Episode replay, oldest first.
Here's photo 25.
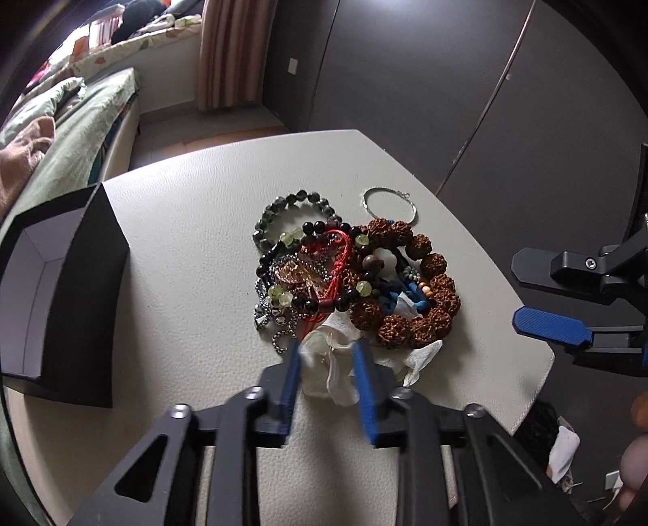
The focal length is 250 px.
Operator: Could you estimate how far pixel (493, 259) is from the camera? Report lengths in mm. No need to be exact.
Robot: About 499 mm
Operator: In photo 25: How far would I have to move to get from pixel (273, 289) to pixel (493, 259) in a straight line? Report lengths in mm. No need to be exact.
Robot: About 570 mm
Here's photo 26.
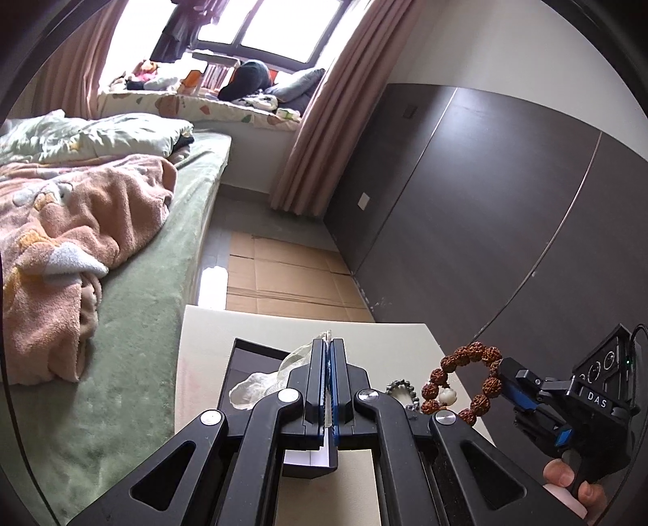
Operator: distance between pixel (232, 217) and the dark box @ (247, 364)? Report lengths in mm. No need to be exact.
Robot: About 1336 mm
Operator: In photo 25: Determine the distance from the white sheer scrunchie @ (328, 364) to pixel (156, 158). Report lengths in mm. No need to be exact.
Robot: About 1242 mm
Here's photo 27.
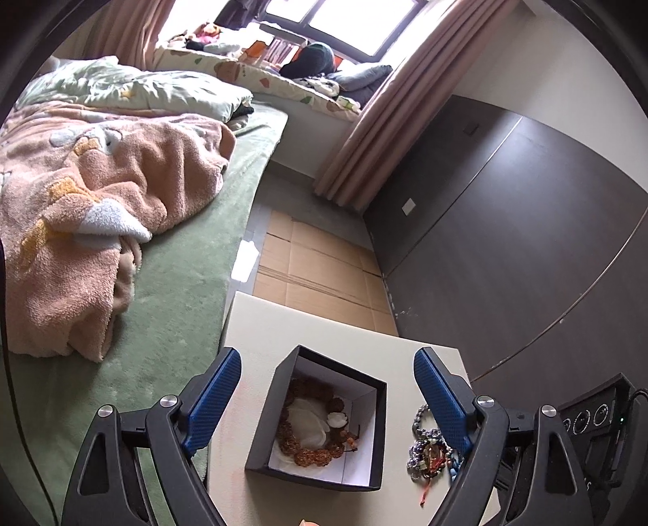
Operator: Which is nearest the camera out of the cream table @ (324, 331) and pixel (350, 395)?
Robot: Pixel (350, 395)
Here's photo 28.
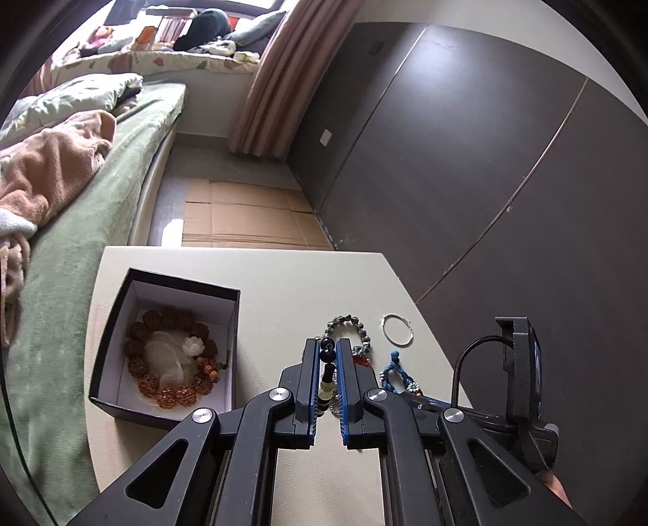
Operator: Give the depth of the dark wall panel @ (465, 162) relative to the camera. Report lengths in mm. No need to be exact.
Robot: About 591 mm
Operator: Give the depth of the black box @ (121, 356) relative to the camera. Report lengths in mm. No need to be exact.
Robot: About 143 mm
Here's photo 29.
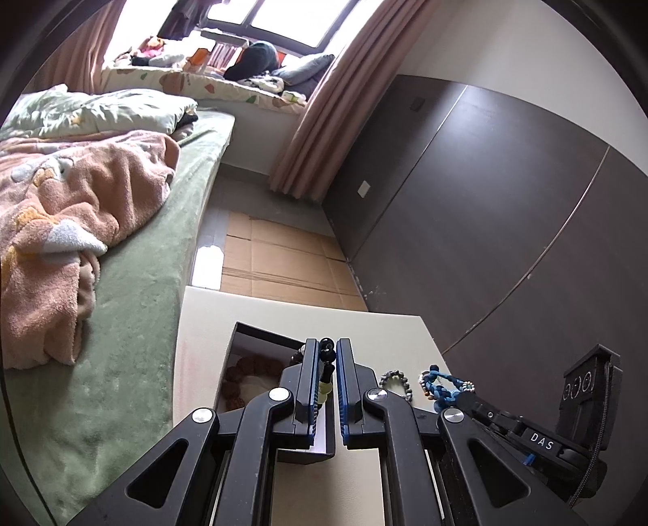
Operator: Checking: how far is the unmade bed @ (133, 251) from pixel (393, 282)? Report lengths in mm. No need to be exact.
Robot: About 968 mm
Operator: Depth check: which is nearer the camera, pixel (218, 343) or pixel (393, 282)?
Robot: Pixel (218, 343)
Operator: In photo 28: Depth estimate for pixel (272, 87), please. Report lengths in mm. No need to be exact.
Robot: About 1078 mm
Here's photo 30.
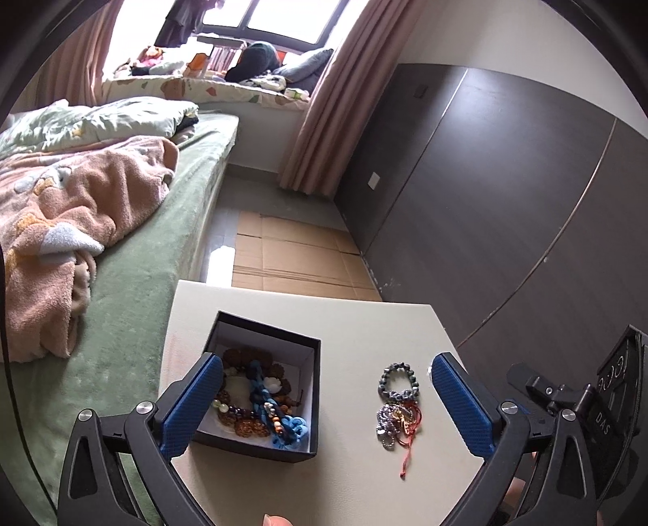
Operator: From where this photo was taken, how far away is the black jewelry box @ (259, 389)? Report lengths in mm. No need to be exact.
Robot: About 203 mm
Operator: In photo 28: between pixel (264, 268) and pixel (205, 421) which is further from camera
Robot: Pixel (264, 268)
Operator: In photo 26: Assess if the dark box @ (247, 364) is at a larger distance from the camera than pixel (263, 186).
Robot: No
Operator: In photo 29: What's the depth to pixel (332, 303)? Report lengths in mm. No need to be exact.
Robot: About 1094 mm
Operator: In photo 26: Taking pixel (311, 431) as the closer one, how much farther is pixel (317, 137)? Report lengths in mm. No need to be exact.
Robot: About 1265 mm
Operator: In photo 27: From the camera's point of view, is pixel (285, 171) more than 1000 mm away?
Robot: Yes
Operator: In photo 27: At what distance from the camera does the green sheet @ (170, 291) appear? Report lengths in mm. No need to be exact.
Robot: About 234 mm
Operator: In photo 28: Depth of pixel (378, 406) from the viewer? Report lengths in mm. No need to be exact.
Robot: About 71 mm
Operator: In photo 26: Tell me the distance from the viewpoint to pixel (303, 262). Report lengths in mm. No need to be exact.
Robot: About 1319 mm
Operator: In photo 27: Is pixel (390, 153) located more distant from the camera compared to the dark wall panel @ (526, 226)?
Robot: Yes
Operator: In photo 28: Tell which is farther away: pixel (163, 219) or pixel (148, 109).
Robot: Pixel (163, 219)
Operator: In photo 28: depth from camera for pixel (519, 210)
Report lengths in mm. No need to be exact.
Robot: About 474 mm
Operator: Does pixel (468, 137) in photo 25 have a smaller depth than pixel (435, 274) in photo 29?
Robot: Yes
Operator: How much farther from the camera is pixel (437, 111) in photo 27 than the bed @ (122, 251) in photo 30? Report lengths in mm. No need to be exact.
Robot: 946 mm
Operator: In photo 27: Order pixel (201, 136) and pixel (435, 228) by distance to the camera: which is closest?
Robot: Pixel (201, 136)
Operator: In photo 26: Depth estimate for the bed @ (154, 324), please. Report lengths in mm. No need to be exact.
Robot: About 245 mm
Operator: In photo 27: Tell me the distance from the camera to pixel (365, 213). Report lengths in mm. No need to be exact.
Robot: About 1789 mm
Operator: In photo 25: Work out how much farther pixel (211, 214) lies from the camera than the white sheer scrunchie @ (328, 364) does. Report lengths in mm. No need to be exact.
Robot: About 52 mm
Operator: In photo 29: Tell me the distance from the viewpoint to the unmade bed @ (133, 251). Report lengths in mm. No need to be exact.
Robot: About 270 mm
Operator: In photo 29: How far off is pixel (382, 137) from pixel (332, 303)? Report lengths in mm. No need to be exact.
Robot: About 1013 mm
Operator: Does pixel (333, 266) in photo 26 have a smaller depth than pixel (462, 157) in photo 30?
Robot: No
